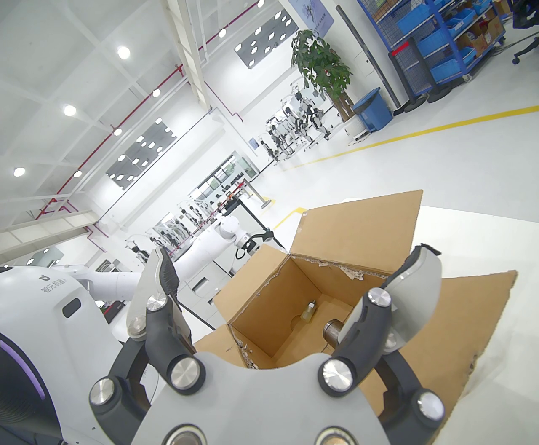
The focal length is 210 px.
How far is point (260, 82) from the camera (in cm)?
573.5
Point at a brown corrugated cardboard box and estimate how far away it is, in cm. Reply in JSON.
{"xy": [345, 249], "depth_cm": 35.9}
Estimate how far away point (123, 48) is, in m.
3.689
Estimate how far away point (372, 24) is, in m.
2.324
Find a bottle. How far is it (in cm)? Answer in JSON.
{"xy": [308, 314], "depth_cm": 52.6}
